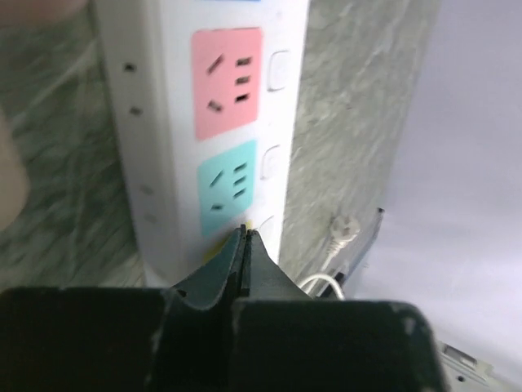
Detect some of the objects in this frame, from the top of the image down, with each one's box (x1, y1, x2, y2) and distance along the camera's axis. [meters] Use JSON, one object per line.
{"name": "white power strip", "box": [96, 0, 308, 287], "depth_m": 0.102}
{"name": "white power plug", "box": [299, 216, 361, 299], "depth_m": 0.372}

